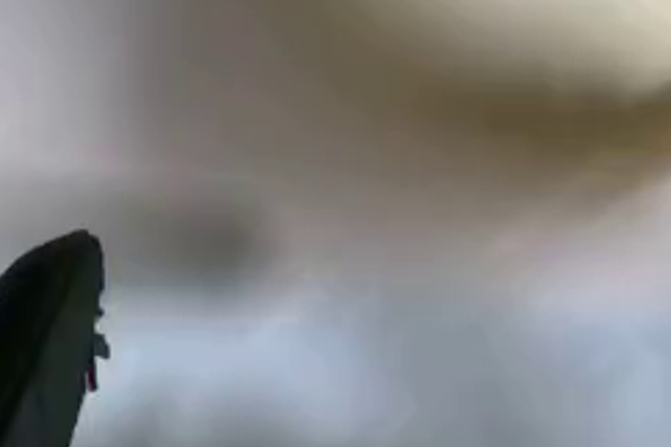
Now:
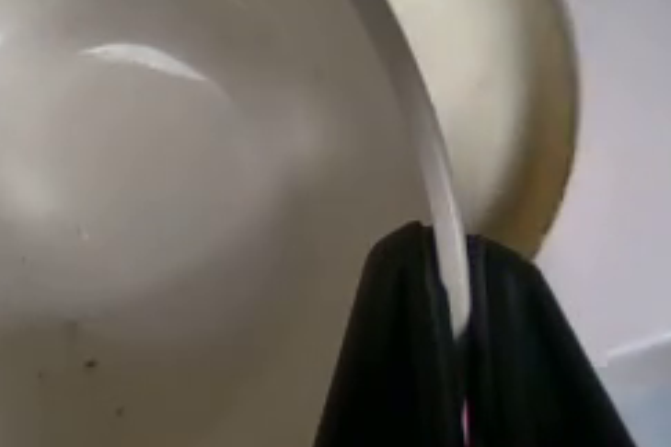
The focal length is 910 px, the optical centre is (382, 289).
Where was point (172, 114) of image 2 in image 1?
out of view
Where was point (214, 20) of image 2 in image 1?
out of view
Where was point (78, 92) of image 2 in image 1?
out of view
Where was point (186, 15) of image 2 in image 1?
out of view
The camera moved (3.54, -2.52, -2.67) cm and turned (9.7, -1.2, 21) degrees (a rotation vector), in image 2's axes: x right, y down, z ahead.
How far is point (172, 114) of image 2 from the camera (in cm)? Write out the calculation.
Same point in image 1: out of view, so can't triangulate
Depth by eye ≈ 19.1 cm
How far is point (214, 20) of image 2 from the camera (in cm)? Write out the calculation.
Same point in image 1: out of view, so can't triangulate
Depth by eye ≈ 17.8 cm
